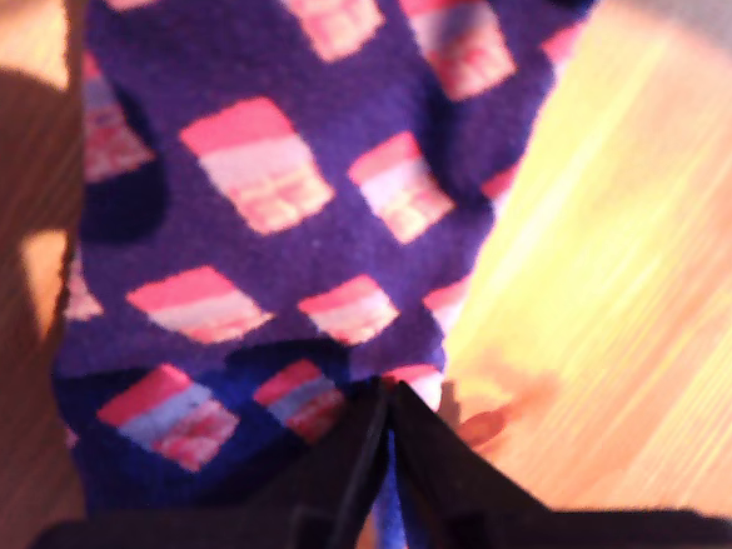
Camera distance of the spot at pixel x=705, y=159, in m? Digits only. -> 0.162
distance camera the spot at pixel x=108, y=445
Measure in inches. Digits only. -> 4.4
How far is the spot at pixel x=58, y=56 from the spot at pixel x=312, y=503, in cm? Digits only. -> 8.5
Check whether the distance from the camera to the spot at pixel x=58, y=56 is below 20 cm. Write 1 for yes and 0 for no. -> 1
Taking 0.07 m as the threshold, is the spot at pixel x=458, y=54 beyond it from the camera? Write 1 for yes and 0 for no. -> 1
